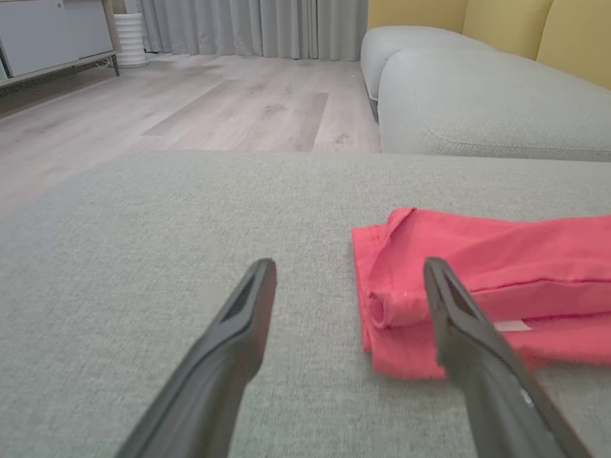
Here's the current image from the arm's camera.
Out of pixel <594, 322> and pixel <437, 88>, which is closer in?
Pixel <594, 322>

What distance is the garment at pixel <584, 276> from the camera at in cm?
17.4 centimeters

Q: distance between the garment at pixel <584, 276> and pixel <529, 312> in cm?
3.4 centimeters

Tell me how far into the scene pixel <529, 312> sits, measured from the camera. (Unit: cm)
17.6 centimeters

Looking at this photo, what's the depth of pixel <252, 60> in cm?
329.4 centimeters

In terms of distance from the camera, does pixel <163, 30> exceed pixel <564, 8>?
Yep

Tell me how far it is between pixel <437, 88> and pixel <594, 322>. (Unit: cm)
74.8 centimeters

